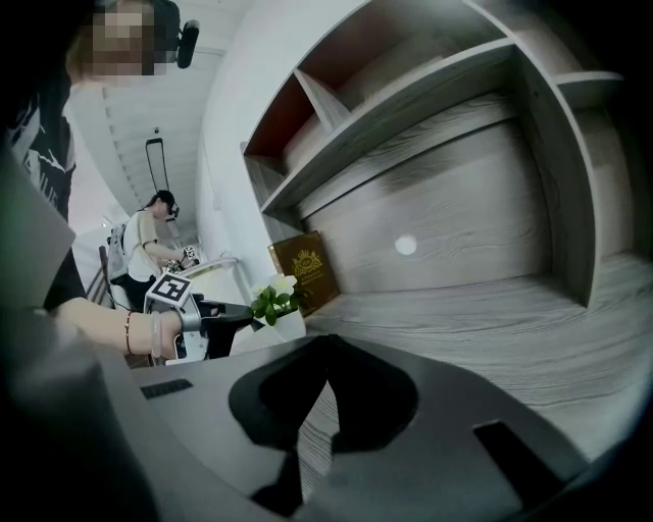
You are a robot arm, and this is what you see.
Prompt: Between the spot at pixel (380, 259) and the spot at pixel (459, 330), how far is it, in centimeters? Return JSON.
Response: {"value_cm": 24.2}

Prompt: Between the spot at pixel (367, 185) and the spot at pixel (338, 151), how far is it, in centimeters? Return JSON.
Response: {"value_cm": 11.1}

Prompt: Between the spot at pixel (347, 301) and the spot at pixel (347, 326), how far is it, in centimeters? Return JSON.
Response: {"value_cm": 12.7}

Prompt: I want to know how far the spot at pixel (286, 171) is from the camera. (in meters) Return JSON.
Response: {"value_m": 0.488}

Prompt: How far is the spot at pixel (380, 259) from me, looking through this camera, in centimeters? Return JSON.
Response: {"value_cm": 38.1}

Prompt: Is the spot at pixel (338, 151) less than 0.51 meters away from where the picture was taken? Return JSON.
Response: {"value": true}

